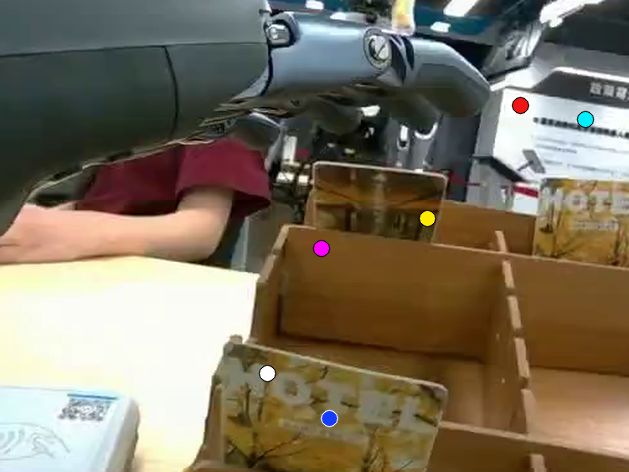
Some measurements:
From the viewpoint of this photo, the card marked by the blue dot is 13.3 centimeters away.
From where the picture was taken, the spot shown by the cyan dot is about 556.7 centimeters away.
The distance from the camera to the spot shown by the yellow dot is 23.0 centimeters.
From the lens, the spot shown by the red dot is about 571.3 centimeters away.
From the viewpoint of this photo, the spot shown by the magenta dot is 23.9 centimeters away.
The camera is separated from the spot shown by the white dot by 13.0 centimeters.
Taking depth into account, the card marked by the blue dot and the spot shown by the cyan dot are 624.8 centimeters apart.
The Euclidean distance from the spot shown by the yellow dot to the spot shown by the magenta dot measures 4.7 centimeters.
